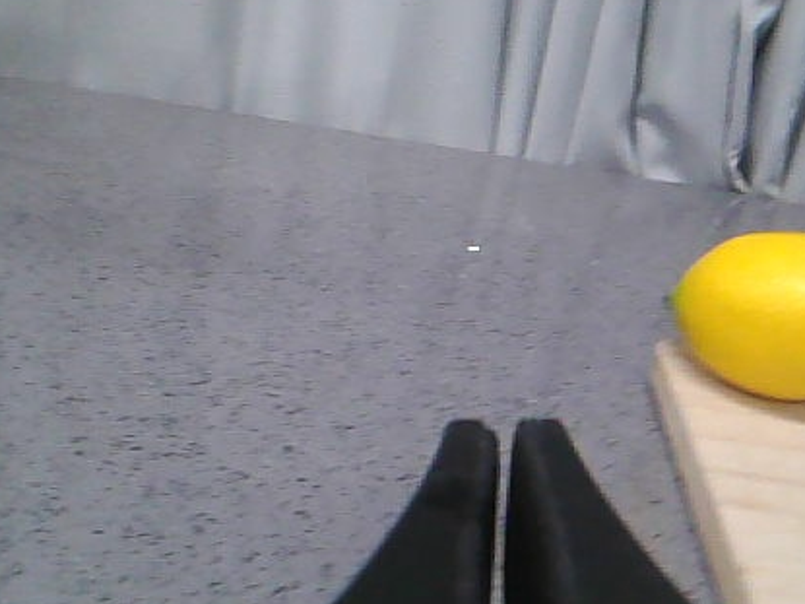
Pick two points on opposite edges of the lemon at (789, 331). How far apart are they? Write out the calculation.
True size ≈ 6.5 cm
Endpoints: (789, 232), (789, 399)
Size in the image = 399 - 232 = 167 px
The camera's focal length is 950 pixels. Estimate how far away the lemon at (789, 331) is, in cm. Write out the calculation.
Distance from the camera = focal length * true size / size in the image = 950 * 6.5 / 167 = 37.0 cm
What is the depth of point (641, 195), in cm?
70.0
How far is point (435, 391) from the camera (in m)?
0.383
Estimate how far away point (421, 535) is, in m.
0.086
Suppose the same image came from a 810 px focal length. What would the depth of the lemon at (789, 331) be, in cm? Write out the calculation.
Distance from the camera = focal length * true size / size in the image = 810 * 6.5 / 167 = 31.5 cm
